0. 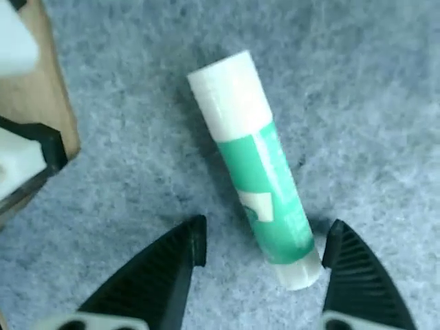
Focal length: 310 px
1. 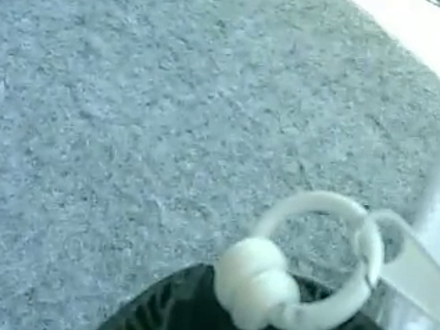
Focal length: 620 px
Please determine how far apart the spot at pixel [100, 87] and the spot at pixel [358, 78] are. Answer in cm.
distance from the spot at pixel [100, 87] to the spot at pixel [358, 78] is roughly 14.3 centimetres
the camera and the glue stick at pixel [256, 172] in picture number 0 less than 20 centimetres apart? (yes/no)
Yes
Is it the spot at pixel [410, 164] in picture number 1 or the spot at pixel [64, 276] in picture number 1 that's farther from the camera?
In terms of distance to the camera, between the spot at pixel [410, 164] in picture number 1 and the spot at pixel [64, 276] in picture number 1 the larger belongs to the spot at pixel [410, 164] in picture number 1.
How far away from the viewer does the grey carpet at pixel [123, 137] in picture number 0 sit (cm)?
The camera is separated from the grey carpet at pixel [123, 137] in picture number 0 by 10.8 centimetres.
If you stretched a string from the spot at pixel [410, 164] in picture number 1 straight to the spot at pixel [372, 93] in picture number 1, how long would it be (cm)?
The vector from the spot at pixel [410, 164] in picture number 1 to the spot at pixel [372, 93] in picture number 1 has a length of 5.1 centimetres.
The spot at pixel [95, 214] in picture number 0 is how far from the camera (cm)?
The z-distance from the camera to the spot at pixel [95, 214] in picture number 0 is 11.9 centimetres.
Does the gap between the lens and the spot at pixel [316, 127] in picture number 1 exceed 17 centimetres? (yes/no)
Yes
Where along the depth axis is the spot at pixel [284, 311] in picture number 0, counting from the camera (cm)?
The z-distance from the camera to the spot at pixel [284, 311] in picture number 0 is 13.6 centimetres.
